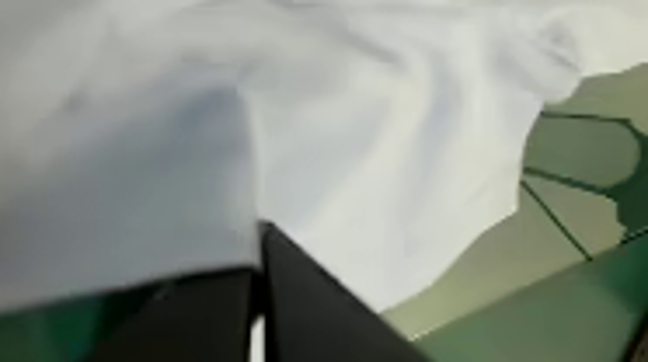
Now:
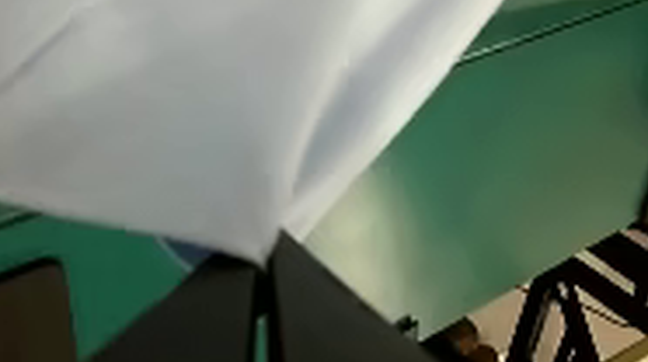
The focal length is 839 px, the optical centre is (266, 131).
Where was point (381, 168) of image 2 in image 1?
out of view
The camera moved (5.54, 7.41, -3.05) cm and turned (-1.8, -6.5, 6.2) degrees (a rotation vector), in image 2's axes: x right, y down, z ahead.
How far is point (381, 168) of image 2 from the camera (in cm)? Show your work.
In image 1: out of view, so can't triangulate
Estimated depth ≈ 39.4 cm
